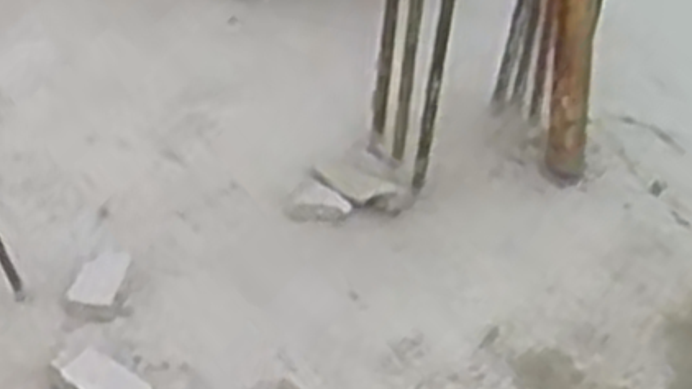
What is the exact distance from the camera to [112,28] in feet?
5.854

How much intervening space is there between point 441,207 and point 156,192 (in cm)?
35.7

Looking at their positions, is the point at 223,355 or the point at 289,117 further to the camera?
the point at 289,117

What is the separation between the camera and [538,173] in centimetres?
166.1

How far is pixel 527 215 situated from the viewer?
159.7 cm

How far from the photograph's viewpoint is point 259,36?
176.0 centimetres

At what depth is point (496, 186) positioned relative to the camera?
1.645 meters

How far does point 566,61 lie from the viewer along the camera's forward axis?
5.304ft

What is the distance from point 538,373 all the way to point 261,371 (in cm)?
29.5

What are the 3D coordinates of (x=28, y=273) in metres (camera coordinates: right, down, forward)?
(-0.345, 0.086, 1.354)

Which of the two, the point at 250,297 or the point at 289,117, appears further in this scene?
the point at 289,117

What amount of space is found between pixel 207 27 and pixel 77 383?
68.8 centimetres

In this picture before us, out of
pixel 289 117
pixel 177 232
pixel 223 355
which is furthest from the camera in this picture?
pixel 289 117

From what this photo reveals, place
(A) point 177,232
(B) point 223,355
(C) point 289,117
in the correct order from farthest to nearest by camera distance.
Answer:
(C) point 289,117
(A) point 177,232
(B) point 223,355

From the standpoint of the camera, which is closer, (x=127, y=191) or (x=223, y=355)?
(x=223, y=355)

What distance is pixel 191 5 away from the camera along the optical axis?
1824 mm

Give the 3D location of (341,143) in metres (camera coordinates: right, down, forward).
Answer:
(-0.005, -0.066, 1.602)

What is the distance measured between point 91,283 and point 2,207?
17.8 centimetres

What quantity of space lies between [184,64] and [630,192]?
2.073 ft

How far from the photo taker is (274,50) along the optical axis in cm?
174.1

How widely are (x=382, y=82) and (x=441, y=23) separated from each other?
140mm

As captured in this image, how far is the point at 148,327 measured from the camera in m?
1.335

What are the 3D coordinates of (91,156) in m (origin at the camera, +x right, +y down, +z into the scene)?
(-0.322, -0.048, 1.565)
